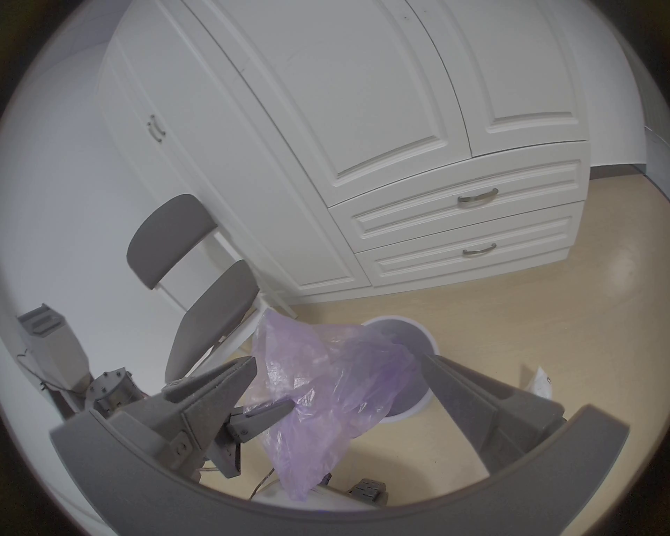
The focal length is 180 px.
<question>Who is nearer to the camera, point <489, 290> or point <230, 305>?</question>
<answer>Point <230, 305></answer>
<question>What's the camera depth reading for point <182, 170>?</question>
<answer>~49.9 centimeters</answer>
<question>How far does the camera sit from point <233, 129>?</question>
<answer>~38.1 centimeters</answer>
